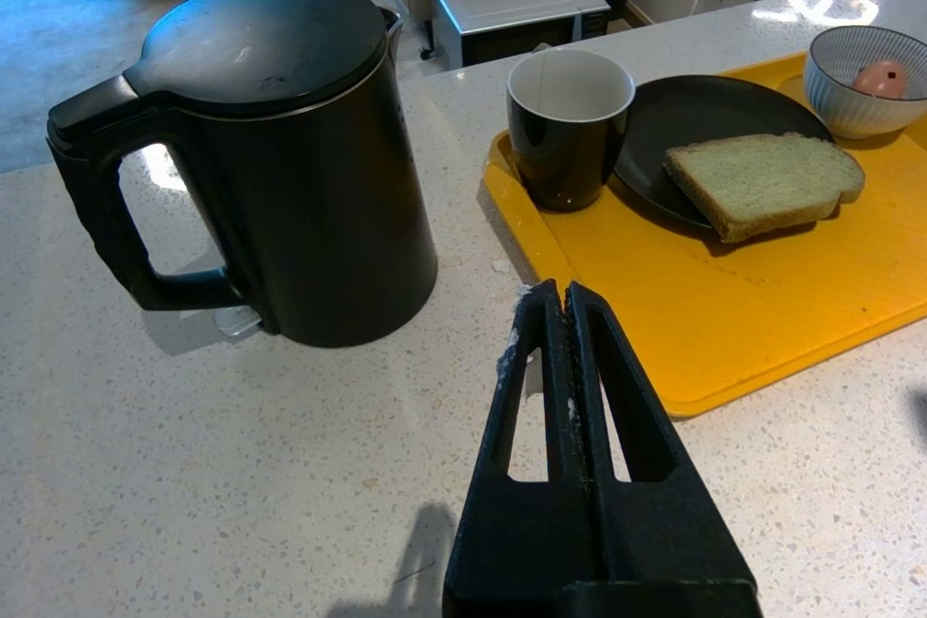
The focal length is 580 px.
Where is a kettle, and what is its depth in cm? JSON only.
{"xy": [292, 171], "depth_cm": 28.4}
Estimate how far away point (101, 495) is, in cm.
33.9
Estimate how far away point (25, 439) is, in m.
0.36
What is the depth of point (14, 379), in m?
0.38
